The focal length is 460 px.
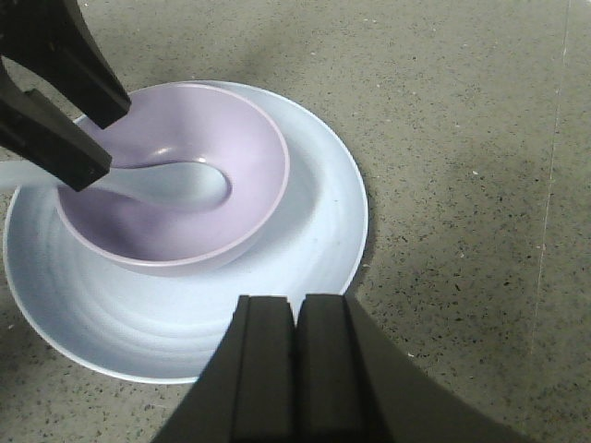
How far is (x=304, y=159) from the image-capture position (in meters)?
0.331

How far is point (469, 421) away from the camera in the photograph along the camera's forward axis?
67mm

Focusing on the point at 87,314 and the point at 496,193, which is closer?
the point at 87,314

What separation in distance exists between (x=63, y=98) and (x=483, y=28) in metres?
0.397

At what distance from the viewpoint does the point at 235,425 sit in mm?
71

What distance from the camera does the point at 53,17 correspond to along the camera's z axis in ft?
0.679

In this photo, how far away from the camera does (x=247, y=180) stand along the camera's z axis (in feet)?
1.030

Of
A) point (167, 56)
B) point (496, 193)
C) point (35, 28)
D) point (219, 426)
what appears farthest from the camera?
point (167, 56)

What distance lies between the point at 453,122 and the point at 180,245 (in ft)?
0.800

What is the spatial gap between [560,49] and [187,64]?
355mm

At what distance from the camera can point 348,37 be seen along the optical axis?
44.2 cm

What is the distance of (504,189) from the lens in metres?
0.347

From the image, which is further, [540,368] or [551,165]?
[551,165]

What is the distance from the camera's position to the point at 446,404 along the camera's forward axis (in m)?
0.071

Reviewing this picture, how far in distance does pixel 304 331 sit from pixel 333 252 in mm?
192

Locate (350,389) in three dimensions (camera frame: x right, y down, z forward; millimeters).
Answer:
(9, 32, 81)

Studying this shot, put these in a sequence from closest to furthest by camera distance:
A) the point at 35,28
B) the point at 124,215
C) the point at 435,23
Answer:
the point at 35,28 → the point at 124,215 → the point at 435,23

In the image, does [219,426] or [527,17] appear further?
[527,17]

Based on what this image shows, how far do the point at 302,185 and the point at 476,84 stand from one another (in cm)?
20.5

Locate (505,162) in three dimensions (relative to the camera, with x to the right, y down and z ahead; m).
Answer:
(0.163, -0.036, 0.362)

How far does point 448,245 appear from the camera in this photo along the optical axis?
316 mm

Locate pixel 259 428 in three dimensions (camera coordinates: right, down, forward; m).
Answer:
(-0.006, 0.034, 0.070)

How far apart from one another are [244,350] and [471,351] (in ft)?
0.743
